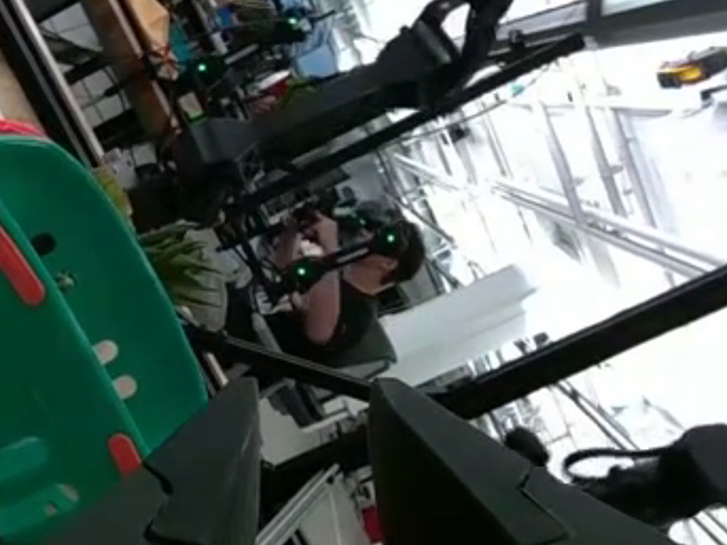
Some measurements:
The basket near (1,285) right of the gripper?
no
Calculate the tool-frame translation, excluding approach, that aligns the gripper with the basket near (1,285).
It's 0.119 m to the left and 0.038 m down.
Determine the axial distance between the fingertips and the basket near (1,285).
Roughly 0.172 m ahead of the tips.
